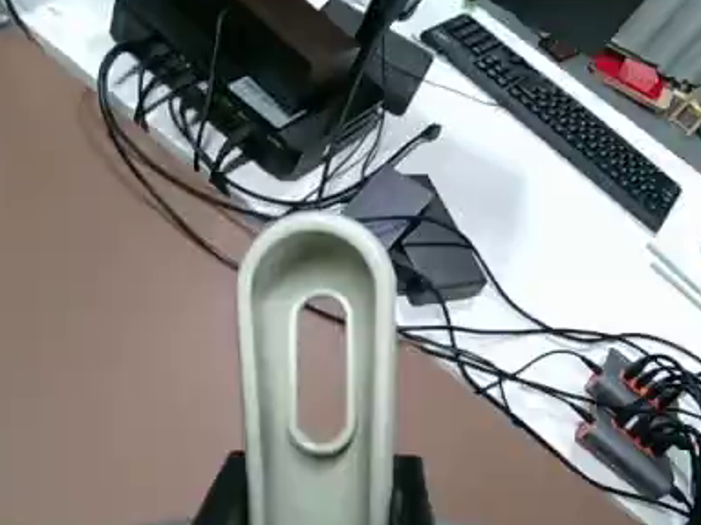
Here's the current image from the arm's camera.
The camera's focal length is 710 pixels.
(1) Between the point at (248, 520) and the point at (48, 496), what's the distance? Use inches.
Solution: 15.4 in
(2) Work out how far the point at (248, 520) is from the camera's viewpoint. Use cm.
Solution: 13.6 cm
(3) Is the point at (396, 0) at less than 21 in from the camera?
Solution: no
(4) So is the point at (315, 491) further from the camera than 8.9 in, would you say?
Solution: no
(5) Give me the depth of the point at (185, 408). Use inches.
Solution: 21.4 in
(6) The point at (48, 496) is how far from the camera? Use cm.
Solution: 46.7 cm
